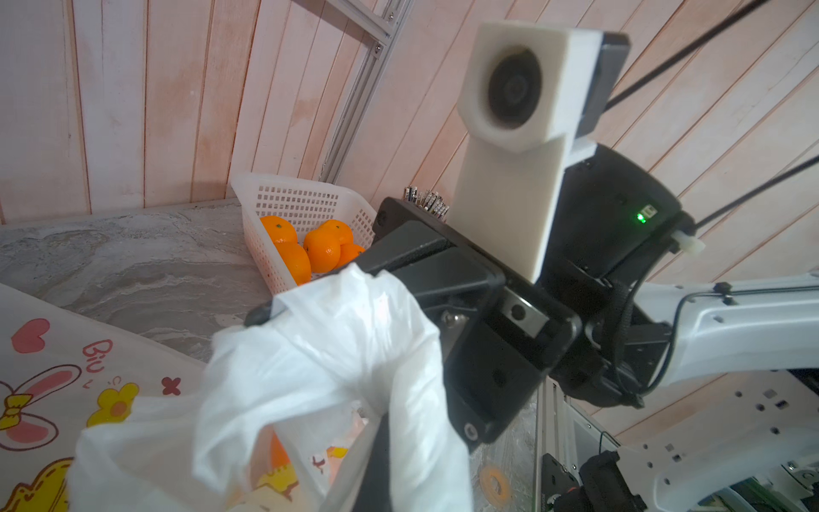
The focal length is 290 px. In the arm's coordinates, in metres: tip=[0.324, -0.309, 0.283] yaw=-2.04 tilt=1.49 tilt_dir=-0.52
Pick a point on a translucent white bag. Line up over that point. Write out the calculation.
Translucent white bag: pixel (348, 344)
Where the gripper would land: below the image
Offset right in the image ~ -0.030 m
Offset up in the image ~ 0.001 m
Image right, in the arm's axes = (cos(yaw), sin(yaw)) = (cos(-2.04), sin(-2.04)) = (-0.452, -0.892)
Image up, in the arm's axes = (-sin(yaw), cos(yaw)) = (0.892, -0.452)
Move = offset right * image right + offset up * image up = -0.030 * (-0.452, -0.892) + 0.001 * (0.892, -0.452) = (0.014, 0.026) m
Goal = tip + move = (0.324, -0.309) + (0.014, 0.026) = (0.338, -0.283) m
Length of the move = sqrt(0.014**2 + 0.026**2) = 0.030 m
Lined up before the move (within 0.02 m)? 0.030 >= 0.02, so no
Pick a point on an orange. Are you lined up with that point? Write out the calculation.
Orange: pixel (322, 246)
Where the gripper would land: below the image
Offset right in the image ~ -0.050 m
Offset up in the image ~ 0.366 m
Image right, in the arm's axes = (cos(yaw), sin(yaw)) = (cos(-2.04), sin(-2.04)) = (-0.452, -0.892)
Image up, in the arm's axes = (-sin(yaw), cos(yaw)) = (0.892, -0.452)
Move = offset right * image right + offset up * image up = -0.050 * (-0.452, -0.892) + 0.366 * (0.892, -0.452) = (0.349, -0.121) m
Goal = tip + move = (0.324, -0.309) + (0.349, -0.121) = (0.673, -0.430) m
Length of the move = sqrt(0.349**2 + (-0.121)**2) = 0.369 m
Lined up (within 0.02 m)? 0.369 >= 0.02, so no
